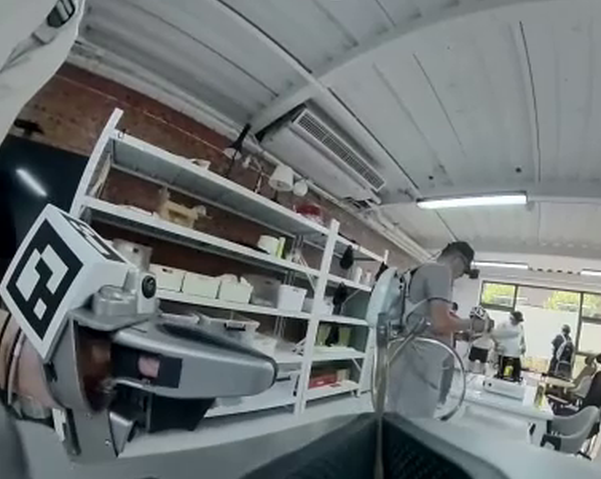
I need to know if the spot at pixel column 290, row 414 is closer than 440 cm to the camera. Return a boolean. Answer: true
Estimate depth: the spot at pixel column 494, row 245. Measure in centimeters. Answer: approx. 335.7 cm
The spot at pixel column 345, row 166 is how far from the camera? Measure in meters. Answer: approx. 2.506 m
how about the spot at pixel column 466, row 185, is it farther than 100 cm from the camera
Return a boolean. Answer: true
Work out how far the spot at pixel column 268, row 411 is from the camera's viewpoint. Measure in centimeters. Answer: approx. 194.9 cm
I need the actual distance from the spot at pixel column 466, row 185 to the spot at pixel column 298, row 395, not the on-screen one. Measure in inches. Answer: approx. 119.3 in
